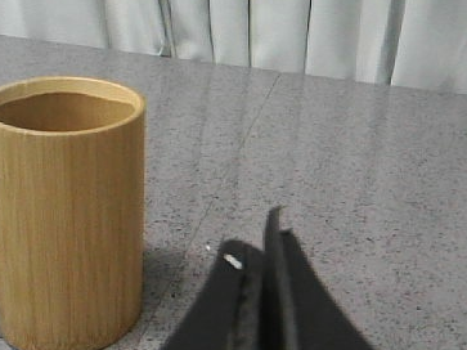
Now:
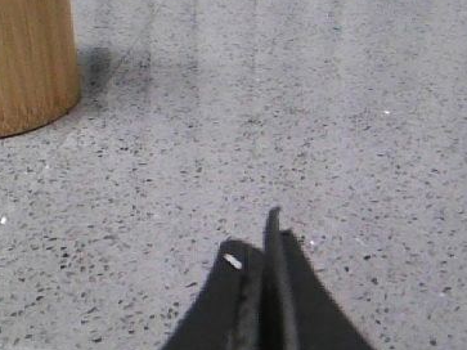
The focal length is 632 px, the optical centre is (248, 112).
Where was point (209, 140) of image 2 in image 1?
out of view
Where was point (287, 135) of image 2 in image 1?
out of view
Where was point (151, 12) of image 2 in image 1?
[204, 204]
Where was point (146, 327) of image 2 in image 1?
out of view
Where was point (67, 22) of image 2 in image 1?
[139, 254]
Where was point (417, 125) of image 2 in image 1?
out of view
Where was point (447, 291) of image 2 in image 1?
out of view
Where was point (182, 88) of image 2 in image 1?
hidden
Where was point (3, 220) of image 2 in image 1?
out of view
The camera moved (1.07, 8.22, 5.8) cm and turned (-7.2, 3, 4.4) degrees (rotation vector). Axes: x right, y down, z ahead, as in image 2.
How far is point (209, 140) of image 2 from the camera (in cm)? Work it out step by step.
Match in image 1: out of view, so can't triangulate
Depth by eye ≈ 29.0 cm
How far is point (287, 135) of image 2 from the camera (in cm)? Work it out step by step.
Match in image 1: out of view, so can't triangulate
Depth by eye ≈ 29.5 cm
